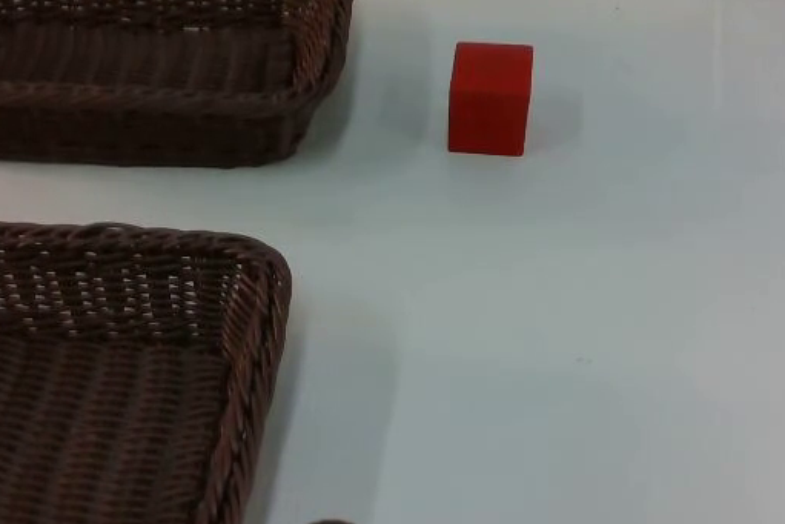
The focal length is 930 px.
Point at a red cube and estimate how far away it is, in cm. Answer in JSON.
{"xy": [490, 72], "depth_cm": 57.1}
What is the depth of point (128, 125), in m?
0.554
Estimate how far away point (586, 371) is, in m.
0.485
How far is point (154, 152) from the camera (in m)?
0.581
